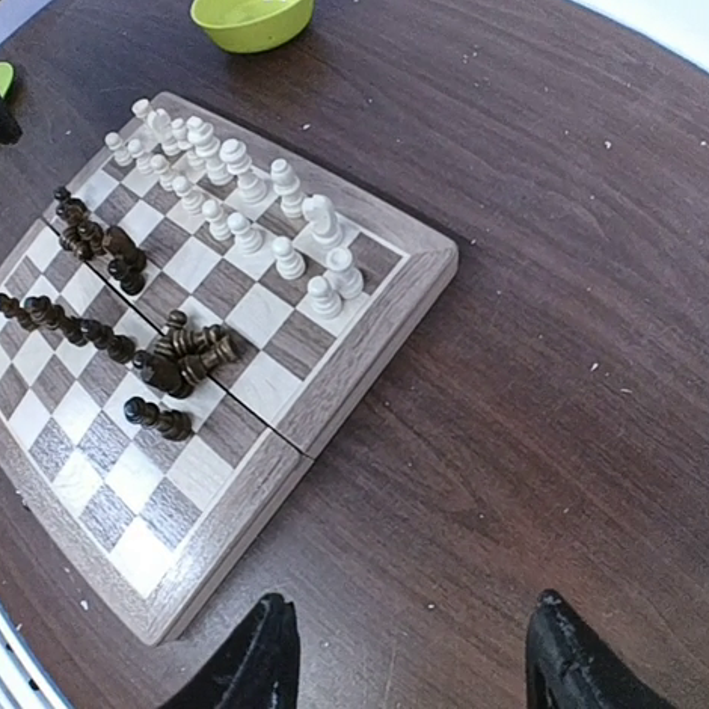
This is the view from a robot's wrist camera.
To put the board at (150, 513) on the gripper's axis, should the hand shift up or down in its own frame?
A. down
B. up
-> A
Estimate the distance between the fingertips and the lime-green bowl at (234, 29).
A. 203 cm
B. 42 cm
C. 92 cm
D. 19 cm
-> B
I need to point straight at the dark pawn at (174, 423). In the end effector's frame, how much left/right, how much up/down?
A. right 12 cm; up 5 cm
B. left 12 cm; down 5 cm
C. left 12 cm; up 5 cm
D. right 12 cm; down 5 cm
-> B
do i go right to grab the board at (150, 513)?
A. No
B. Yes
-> A
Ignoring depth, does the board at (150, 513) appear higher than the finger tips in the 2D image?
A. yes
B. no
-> A
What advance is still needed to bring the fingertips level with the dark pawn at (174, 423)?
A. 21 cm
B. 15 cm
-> B
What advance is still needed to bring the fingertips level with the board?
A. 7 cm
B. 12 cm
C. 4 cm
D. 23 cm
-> B
